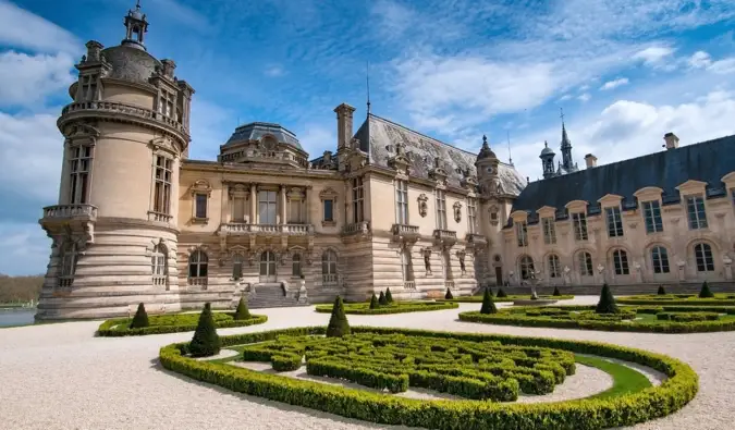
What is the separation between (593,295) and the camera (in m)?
37.4

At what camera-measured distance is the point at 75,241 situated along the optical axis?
2597 cm

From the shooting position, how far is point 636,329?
15.4 metres

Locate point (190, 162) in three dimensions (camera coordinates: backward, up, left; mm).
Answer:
(-33375, 4154, 14106)

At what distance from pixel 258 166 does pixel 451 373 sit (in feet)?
103

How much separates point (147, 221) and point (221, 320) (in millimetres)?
11741

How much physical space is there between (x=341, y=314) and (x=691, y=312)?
15.4m

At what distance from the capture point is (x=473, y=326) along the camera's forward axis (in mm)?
18781

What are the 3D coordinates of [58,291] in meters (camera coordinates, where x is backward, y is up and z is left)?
(-25.27, -4.59, 18.61)

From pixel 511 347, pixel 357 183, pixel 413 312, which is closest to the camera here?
pixel 511 347

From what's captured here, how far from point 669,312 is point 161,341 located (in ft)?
71.3

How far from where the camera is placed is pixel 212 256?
33125 millimetres

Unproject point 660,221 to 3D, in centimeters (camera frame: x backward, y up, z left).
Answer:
(-3775, -59, -2633)

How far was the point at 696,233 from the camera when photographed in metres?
35.7

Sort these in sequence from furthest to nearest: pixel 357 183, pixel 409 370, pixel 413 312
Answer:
pixel 357 183
pixel 413 312
pixel 409 370

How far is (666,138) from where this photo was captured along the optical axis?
42062mm

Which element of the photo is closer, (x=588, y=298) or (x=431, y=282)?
(x=588, y=298)

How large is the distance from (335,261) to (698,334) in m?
27.1

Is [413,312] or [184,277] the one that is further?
[184,277]

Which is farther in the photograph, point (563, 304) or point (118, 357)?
point (563, 304)

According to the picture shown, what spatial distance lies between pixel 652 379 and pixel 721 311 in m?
15.2

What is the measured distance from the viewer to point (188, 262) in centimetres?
3244

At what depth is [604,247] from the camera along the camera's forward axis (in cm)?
4075
